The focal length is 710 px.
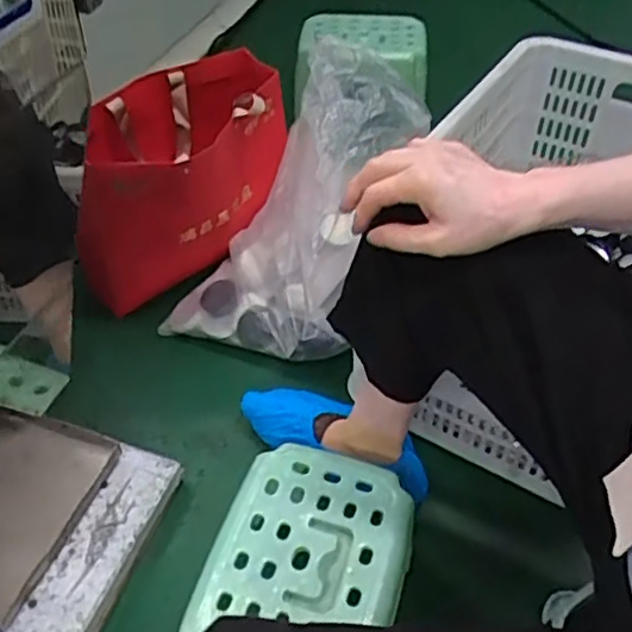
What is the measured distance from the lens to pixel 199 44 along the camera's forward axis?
1629mm

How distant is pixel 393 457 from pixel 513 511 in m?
0.172

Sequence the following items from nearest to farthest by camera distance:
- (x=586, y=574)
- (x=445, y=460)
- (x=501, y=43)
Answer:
(x=586, y=574), (x=445, y=460), (x=501, y=43)

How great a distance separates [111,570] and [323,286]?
46.8 cm

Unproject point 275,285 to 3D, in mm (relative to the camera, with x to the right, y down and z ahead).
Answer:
(-64, -48, 1119)

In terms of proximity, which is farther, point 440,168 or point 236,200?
point 236,200

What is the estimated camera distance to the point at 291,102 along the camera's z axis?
1.442 meters

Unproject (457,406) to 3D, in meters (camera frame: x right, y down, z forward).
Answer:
(0.184, 0.117, 0.929)

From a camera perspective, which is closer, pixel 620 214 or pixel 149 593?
pixel 620 214

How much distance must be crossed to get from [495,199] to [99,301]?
28.12 inches

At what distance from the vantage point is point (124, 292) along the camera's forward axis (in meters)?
1.098

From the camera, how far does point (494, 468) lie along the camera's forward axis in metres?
0.954

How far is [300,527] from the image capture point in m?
0.735

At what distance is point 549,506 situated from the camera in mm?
909

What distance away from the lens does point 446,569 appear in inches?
33.53

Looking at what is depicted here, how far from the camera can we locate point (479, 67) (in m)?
2.315

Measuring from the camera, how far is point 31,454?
91.0 centimetres

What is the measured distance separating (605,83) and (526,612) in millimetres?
747

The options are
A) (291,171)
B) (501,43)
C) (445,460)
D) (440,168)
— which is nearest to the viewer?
(440,168)

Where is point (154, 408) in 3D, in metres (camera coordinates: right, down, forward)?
(-0.228, 0.131, 0.999)

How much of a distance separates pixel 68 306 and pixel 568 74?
2.754ft

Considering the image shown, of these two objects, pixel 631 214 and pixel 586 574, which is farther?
pixel 586 574

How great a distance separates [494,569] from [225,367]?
471mm
